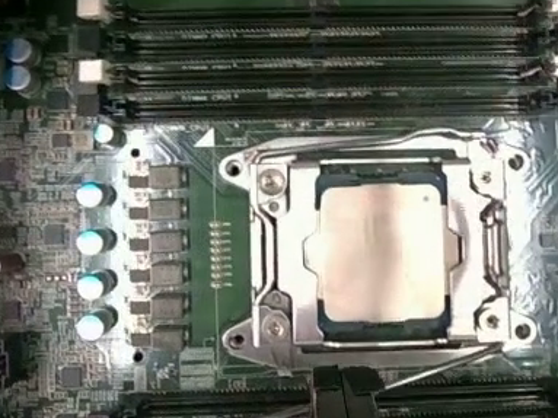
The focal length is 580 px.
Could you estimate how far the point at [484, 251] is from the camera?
0.184 m
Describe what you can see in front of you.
I'm looking down at a green computer motherboard with a processor seated in a metal socket frame. Long dark memory slots run along the top and bottom, and small electronic components crowd the left side. A dark gripper tip pokes in at the bottom edge.
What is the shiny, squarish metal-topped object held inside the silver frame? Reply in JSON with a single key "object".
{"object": "CPU"}
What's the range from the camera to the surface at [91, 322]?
0.183 m
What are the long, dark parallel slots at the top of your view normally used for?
Holding memory modules
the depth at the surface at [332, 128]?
0.189 m
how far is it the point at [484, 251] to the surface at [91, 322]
0.126 m
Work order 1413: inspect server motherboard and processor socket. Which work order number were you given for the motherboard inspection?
The work order number is 1413.
